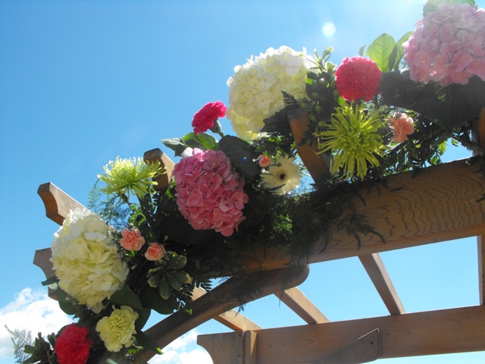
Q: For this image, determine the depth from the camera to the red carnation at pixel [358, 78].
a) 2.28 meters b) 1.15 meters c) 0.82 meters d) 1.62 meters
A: b
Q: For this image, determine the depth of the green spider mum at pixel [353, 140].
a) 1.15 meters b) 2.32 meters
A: a
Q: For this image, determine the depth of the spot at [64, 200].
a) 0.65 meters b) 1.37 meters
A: b
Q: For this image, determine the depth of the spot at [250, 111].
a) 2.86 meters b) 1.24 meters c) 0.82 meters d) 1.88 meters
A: b
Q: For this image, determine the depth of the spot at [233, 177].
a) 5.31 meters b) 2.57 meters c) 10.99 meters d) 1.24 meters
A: d
